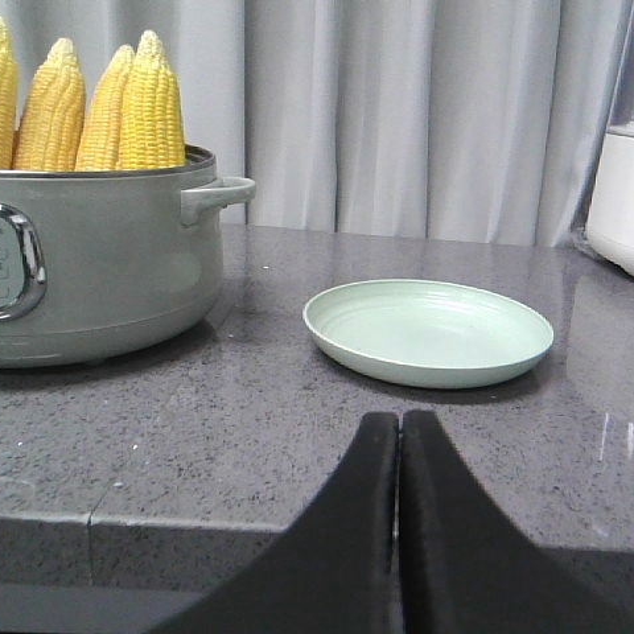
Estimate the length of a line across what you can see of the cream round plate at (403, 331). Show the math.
True size: about 18.8 cm
Edges: (307, 324), (551, 343)
Apparent size = sqrt((551 - 307)^2 + (343 - 324)^2) = 245 px
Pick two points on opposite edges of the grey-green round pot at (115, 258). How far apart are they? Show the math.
True size: about 12.0 cm
Edges: (105, 172), (126, 352)
Apparent size = sqrt((126 - 105)^2 + (352 - 172)^2) = 181 px
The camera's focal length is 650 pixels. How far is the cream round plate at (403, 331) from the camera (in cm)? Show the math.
Depth = focal length * true size / apparent size = 650 * 18.8 / 245 = 49.9 cm
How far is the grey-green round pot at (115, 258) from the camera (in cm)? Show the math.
Depth = focal length * true size / apparent size = 650 * 12.0 / 181 = 43.1 cm
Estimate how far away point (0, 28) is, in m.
0.513
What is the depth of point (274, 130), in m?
0.887
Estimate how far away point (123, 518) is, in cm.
31.1
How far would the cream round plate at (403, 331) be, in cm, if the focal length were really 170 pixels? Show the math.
Depth = focal length * true size / apparent size = 170 * 18.8 / 245 = 13.0 cm
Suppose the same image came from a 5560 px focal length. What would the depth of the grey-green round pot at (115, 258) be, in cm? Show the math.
Depth = focal length * true size / apparent size = 5560 * 12.0 / 181 = 368.6 cm
